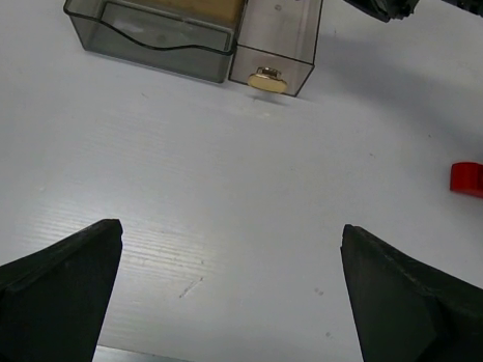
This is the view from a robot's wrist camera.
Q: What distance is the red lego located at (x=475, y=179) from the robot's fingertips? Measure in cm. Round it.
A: about 38 centimeters
